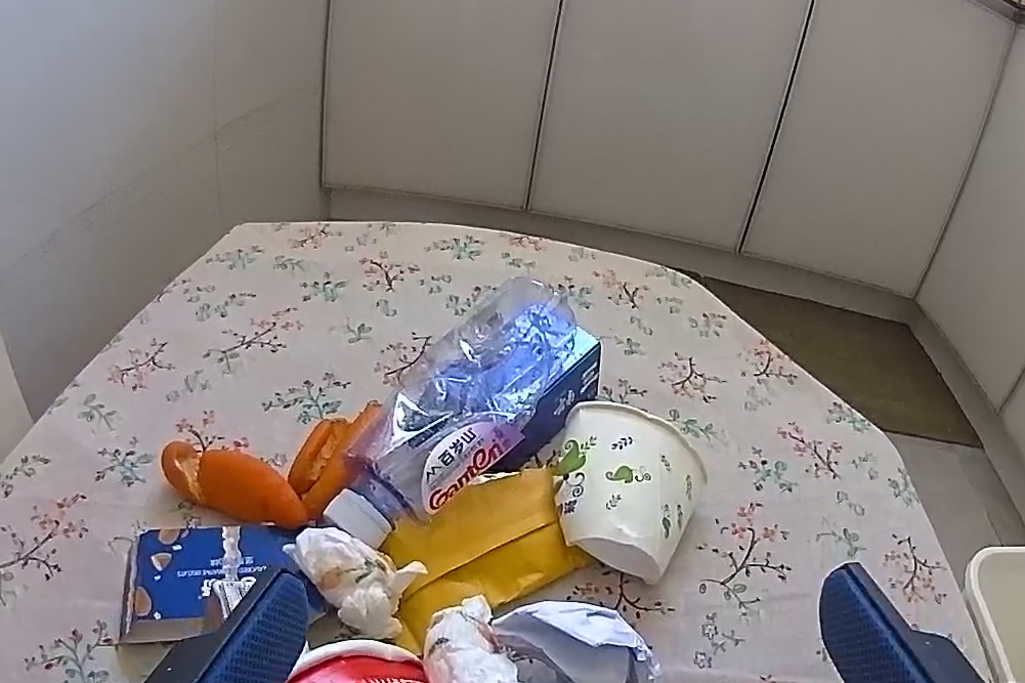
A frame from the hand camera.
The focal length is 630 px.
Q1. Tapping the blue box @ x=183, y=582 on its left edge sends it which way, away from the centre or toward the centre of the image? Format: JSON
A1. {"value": "toward the centre"}

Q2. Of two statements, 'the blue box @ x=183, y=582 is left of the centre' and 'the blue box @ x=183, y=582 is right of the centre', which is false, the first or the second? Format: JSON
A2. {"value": "the second"}

